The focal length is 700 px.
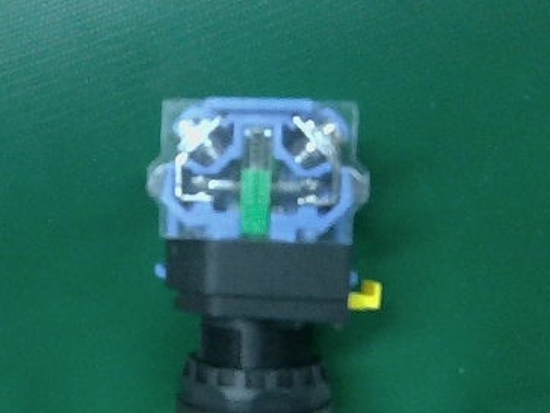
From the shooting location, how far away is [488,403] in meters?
0.148

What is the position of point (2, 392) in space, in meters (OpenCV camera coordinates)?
(-0.060, 0.041, 0.147)

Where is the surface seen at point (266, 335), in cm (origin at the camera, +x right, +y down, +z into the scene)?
(-0.1, 2.4, 12.8)

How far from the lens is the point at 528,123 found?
0.145 meters

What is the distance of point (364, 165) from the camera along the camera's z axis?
0.476ft

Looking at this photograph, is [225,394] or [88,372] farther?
[88,372]

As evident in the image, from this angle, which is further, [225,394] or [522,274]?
[522,274]

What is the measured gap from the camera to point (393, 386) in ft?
0.486

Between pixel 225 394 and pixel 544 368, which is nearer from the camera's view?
pixel 225 394

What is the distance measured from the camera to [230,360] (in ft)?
0.420

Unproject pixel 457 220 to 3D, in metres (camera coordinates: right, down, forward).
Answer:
(0.036, 0.003, 0.146)

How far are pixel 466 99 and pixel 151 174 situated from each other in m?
0.063

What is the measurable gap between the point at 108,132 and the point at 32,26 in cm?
2.6

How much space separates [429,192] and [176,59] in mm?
58

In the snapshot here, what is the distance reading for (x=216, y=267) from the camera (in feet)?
0.410

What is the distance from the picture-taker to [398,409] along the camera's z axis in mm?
148

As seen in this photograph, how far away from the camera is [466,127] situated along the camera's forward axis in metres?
0.145

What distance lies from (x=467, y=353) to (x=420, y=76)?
5.7 centimetres

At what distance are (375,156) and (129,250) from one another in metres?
0.054

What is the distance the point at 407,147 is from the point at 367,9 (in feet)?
0.091

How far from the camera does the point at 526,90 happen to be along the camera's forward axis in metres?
0.145
